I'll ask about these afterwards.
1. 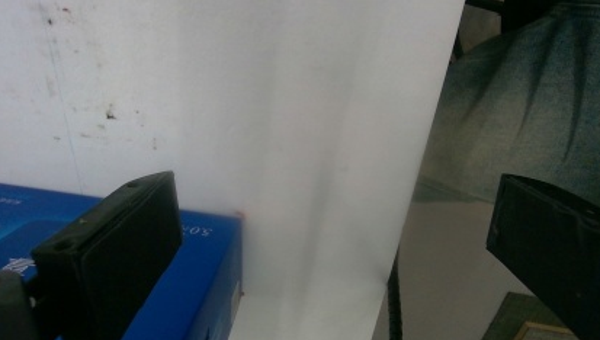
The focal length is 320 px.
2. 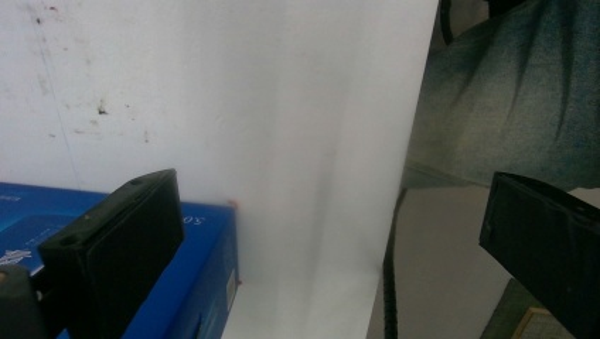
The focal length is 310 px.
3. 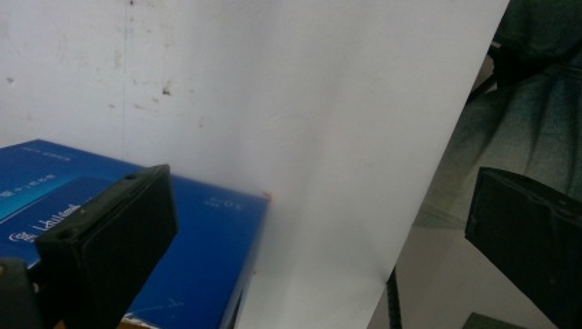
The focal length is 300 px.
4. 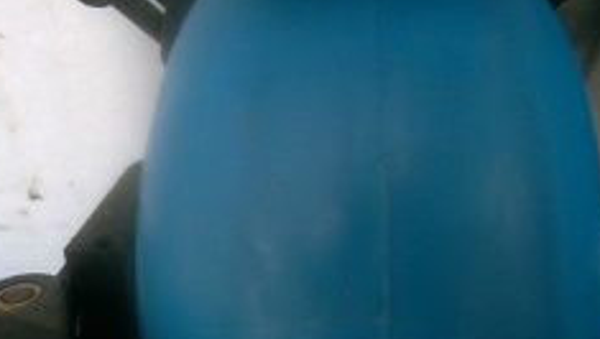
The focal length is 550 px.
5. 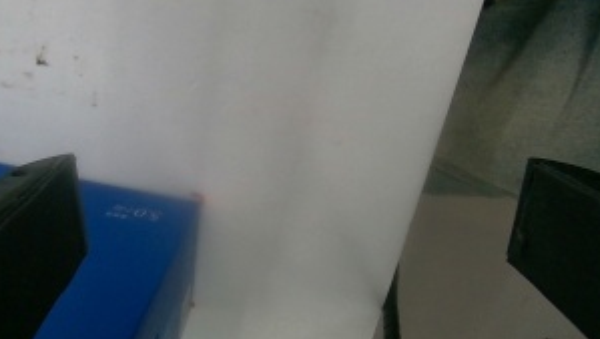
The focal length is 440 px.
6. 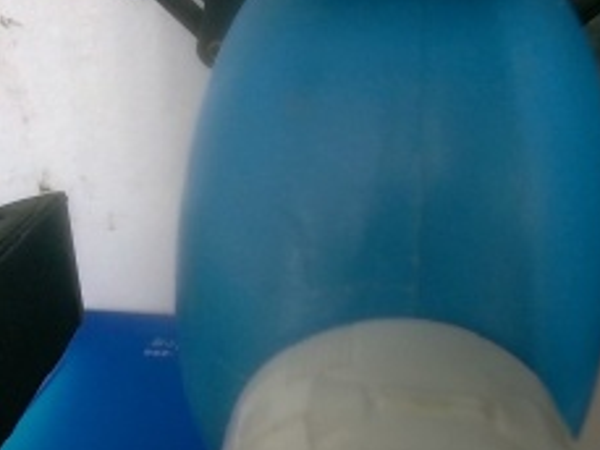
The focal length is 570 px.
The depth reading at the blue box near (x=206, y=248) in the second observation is 0.23 m.
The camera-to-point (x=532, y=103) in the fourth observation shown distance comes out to 0.07 m.
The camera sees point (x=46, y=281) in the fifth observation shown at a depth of 0.08 m.
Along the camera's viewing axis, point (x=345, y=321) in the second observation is 0.33 m out.
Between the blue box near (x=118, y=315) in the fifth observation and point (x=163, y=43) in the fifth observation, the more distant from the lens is point (x=163, y=43) in the fifth observation.
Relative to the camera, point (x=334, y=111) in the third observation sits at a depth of 0.26 m.
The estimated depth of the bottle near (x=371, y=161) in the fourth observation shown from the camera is 0.07 m.
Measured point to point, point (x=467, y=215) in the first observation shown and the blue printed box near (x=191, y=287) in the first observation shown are 1.01 m apart.
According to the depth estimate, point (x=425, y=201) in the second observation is 1.00 m from the camera.
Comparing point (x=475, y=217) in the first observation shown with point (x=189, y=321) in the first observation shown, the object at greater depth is point (x=475, y=217) in the first observation shown.
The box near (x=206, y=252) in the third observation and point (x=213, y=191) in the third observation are 0.09 m apart.
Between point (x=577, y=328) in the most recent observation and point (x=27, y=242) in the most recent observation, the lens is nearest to point (x=577, y=328) in the most recent observation.
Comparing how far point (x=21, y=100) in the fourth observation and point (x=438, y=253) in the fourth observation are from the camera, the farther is point (x=21, y=100) in the fourth observation.
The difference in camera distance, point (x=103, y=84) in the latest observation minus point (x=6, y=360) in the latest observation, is 0.19 m.
